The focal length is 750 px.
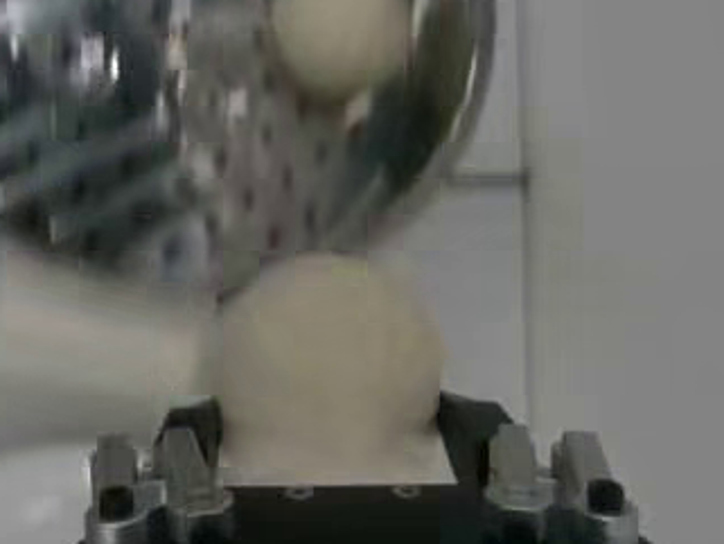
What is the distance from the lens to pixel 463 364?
574mm

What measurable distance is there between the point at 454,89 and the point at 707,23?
0.842 feet

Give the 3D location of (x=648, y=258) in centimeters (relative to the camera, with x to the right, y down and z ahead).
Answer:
(19.3, -1.0, 52.0)

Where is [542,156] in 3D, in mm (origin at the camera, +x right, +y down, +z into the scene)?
(148, -96, 628)

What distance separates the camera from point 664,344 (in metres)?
0.51

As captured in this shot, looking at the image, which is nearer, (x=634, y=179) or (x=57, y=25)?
(x=57, y=25)

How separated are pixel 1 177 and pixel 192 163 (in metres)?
0.09

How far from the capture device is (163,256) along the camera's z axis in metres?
0.34

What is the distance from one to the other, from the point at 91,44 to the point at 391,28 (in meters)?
0.14

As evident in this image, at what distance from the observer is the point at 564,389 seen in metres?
0.58

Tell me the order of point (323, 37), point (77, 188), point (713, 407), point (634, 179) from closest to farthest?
point (77, 188) < point (323, 37) < point (713, 407) < point (634, 179)

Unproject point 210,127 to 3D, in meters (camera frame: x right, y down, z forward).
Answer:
(-0.075, -0.071, 0.359)

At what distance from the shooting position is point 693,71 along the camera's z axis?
1.679 ft

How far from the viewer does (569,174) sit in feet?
1.99

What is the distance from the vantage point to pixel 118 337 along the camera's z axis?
0.28m

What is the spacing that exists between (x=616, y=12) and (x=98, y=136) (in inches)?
16.54

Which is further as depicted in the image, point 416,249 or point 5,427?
point 416,249

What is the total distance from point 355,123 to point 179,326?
6.12 inches

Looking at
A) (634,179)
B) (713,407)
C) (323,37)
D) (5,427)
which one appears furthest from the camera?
(634,179)

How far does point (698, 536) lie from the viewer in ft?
1.55

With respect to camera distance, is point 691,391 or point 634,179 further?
point 634,179

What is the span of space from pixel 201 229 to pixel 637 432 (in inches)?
13.05

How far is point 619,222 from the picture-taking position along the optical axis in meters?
0.55
